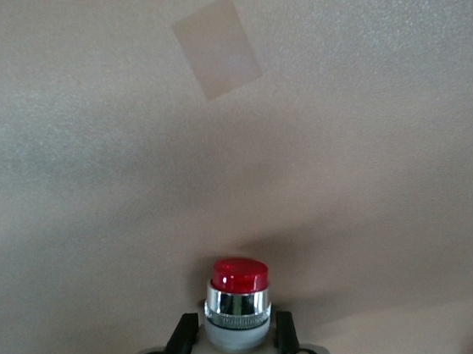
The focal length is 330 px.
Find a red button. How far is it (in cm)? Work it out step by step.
Location: (236, 275)
Edges: (213, 276), (267, 276)
Size in the image = 267 - 213 = 54 px
True size ≈ 2.3 cm
Distance from the camera = focal length · true size / size in the image = 330 · 2.3 / 54 = 14.1 cm
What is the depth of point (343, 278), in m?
0.153
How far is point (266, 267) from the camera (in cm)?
14.3
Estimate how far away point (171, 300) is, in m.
0.156
